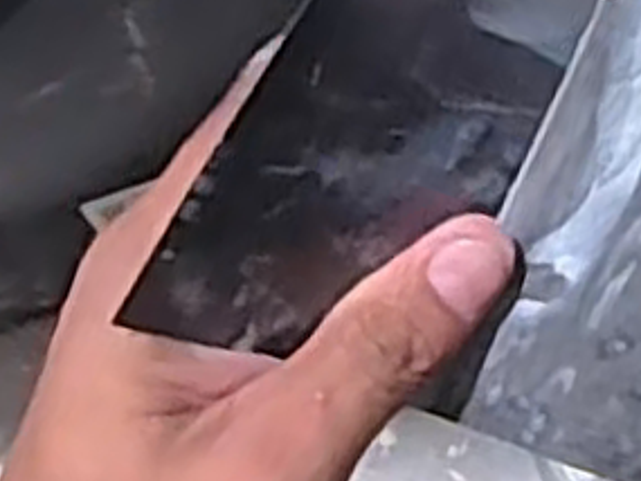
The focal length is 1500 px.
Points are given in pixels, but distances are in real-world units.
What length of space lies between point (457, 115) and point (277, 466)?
0.228 feet

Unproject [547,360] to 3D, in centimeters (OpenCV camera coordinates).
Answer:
(4.4, 2.3, 28.8)

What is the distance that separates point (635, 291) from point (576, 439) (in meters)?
0.03

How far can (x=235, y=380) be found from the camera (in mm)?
275

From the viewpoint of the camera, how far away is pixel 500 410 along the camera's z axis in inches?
11.60

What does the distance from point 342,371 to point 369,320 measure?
11mm

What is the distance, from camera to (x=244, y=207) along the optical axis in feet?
0.85

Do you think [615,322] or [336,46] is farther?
[615,322]

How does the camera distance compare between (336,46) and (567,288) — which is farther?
(567,288)

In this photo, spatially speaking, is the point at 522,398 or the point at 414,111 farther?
the point at 522,398

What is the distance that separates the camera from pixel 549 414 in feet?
0.95

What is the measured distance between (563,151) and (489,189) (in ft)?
0.05

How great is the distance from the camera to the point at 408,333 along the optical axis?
27.8cm

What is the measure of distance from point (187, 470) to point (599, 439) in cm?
7.8

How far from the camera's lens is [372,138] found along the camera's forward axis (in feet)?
0.86

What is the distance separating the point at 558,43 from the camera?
26.7 centimetres

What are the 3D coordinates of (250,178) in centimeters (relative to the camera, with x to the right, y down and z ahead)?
(-1.2, -1.0, 25.6)

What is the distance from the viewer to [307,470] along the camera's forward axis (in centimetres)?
26.6

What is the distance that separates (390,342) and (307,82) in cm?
5.6

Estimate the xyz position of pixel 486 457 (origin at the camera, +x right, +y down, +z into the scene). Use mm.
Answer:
(97, 127, 879)

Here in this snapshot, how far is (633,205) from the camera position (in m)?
0.27
